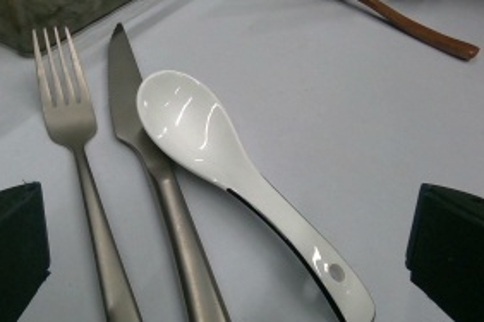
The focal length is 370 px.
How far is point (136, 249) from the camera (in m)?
0.143
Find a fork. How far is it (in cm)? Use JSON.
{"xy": [69, 113], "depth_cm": 18.2}
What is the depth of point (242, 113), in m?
0.201
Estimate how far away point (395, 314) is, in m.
0.137
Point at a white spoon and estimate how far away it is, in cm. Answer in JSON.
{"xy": [187, 124], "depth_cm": 16.8}
